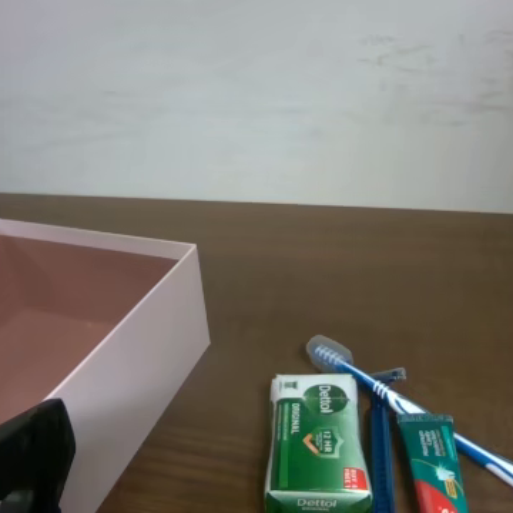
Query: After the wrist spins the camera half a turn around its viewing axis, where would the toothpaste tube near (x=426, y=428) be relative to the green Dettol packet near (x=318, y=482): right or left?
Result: left
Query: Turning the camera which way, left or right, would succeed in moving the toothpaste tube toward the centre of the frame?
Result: right
